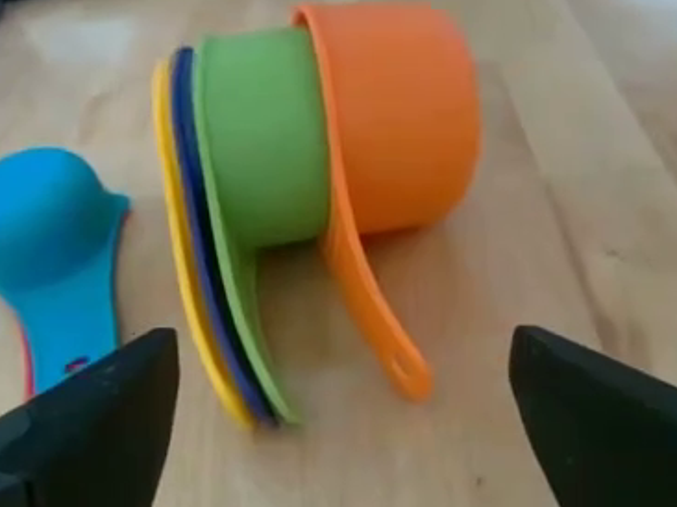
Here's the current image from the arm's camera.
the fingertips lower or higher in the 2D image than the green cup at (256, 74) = Lower
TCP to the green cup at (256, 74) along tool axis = 9.8 centimetres
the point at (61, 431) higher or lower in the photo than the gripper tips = Lower
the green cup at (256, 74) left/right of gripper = Left
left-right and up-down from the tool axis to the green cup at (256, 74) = Left 2.0 centimetres, up 4.6 centimetres
